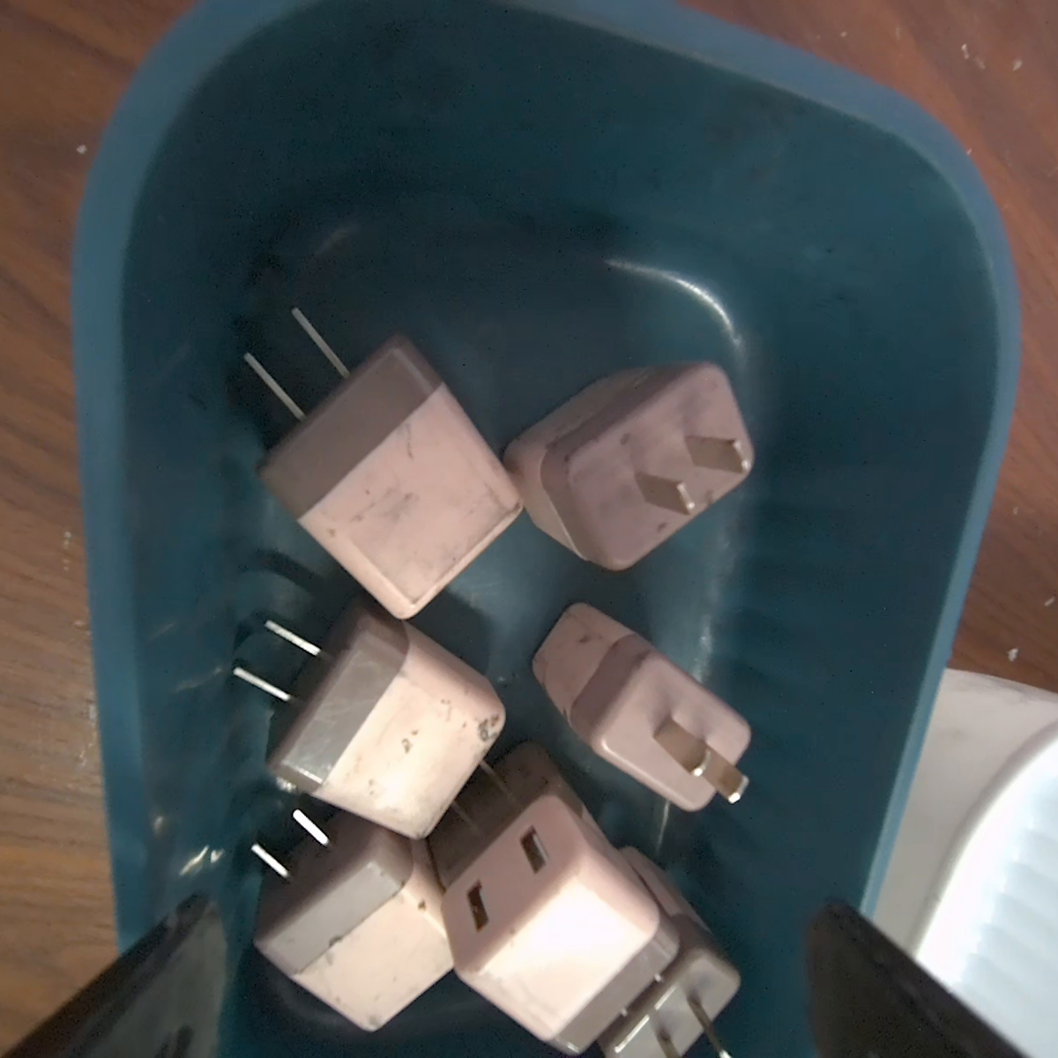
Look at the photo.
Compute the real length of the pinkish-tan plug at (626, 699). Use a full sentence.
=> The actual length of the pinkish-tan plug at (626, 699) is close to 0.059 m.
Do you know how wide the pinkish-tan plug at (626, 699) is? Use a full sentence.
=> Edge to edge, the pinkish-tan plug at (626, 699) spans 0.025 m.
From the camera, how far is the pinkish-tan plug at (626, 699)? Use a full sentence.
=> From the viewpoint of this photo, the pinkish-tan plug at (626, 699) is 0.133 m away.
